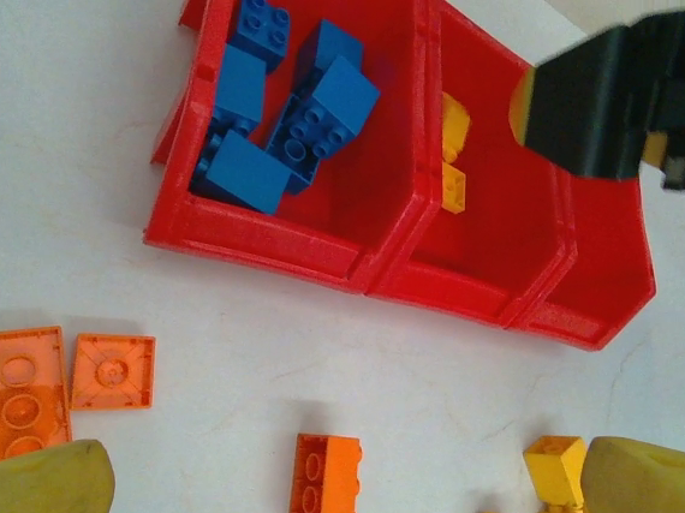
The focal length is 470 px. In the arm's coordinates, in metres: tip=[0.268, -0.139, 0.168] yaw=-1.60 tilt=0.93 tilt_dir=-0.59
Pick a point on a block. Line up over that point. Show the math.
Block: pixel (326, 483)
Spot straight below the gripper: (151, 446)
Offset right in the image ≈ 0.075 m
Offset up in the image ≈ -0.018 m
Image right, in the arm's axes = (cos(yaw), sin(yaw)) = (cos(-1.60), sin(-1.60)) = (-0.029, -1.000)
Image up, in the arm's axes = (-sin(yaw), cos(yaw)) = (1.000, -0.029)
Move = offset right × image right + offset up × image up = 0.075 × (-0.029, -1.000) + (-0.018) × (1.000, -0.029) = (-0.020, -0.074) m
Target = tip + move = (0.268, -0.139) + (-0.020, -0.074) = (0.248, -0.213) m
Distance to move = √((-0.020)² + (-0.074)²) = 0.077 m
Lined up to begin with (within 0.02 m)? 0.077 ≥ 0.02, so no
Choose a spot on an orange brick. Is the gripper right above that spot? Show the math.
Orange brick: pixel (16, 367)
Spot straight below the gripper: (151, 446)
Offset right in the image ≈ -0.057 m
Offset up in the image ≈ 0.031 m
Image right, in the arm's axes = (cos(yaw), sin(yaw)) = (cos(-1.60), sin(-1.60)) = (-0.029, -1.000)
Image up, in the arm's axes = (-sin(yaw), cos(yaw)) = (1.000, -0.029)
Move = offset right × image right + offset up × image up = -0.057 × (-0.029, -1.000) + 0.031 × (1.000, -0.029) = (0.033, 0.056) m
Target = tip + move = (0.268, -0.139) + (0.033, 0.056) = (0.301, -0.083) m
Distance to move = √(0.033² + 0.056²) = 0.065 m
Lined up (within 0.02 m)? 0.065 ≥ 0.02, so no
